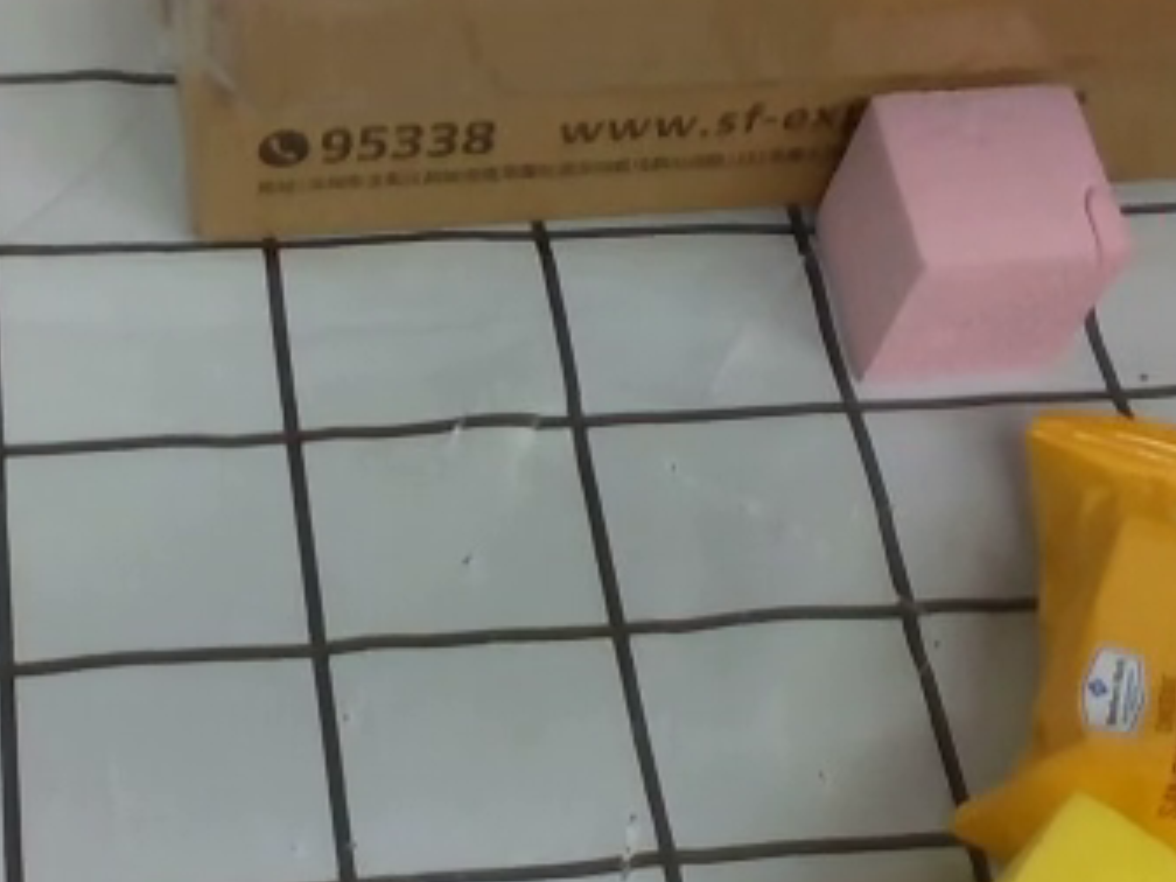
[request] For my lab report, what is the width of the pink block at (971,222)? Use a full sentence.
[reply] The real-world width of the pink block at (971,222) is close to 54 mm.
